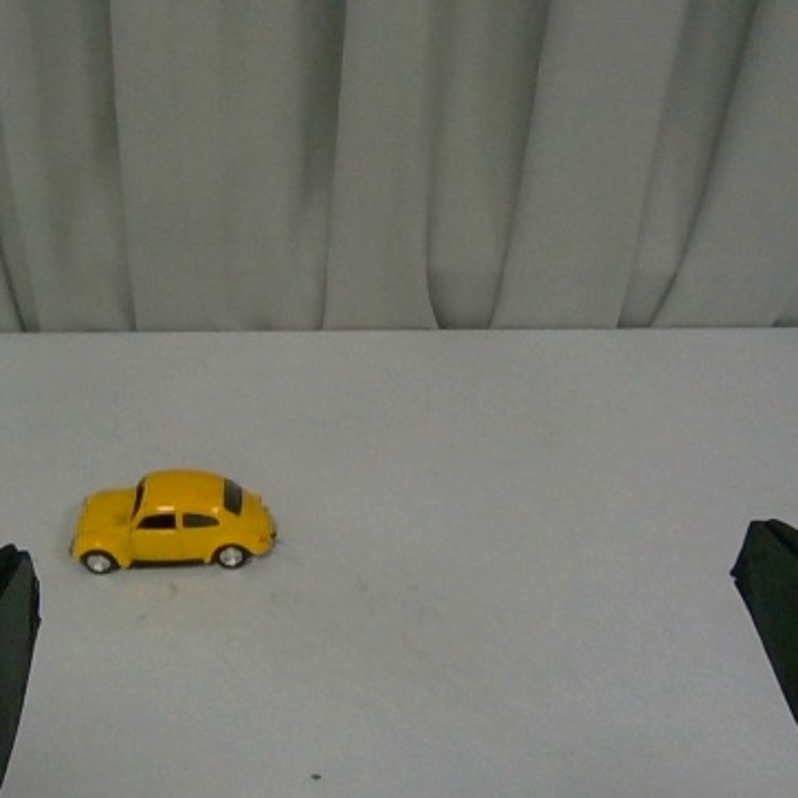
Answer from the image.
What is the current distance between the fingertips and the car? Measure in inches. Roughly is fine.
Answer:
The car is 13 in away.
